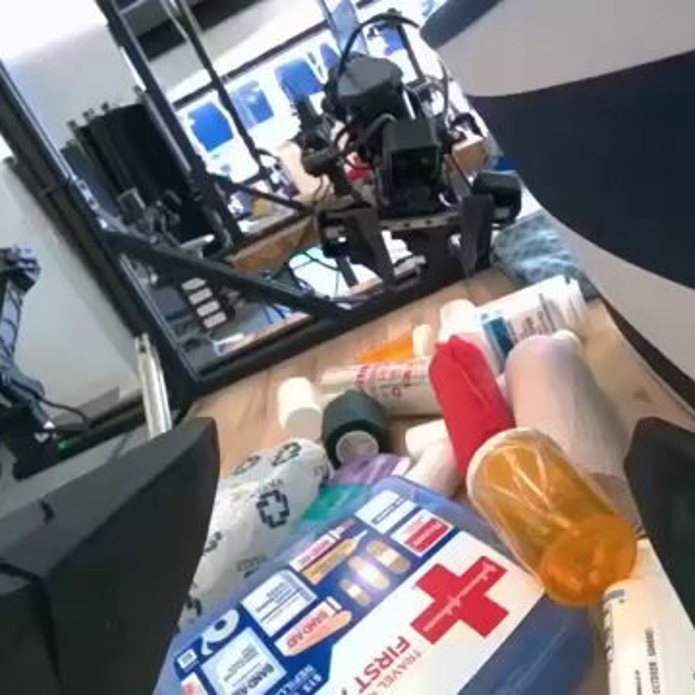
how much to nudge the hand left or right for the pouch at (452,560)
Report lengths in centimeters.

2.0 centimeters to the right

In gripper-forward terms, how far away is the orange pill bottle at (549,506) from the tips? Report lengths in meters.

~0.111 meters

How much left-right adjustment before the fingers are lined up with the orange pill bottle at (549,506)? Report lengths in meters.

0.054 meters to the right

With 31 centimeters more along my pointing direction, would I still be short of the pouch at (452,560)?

No

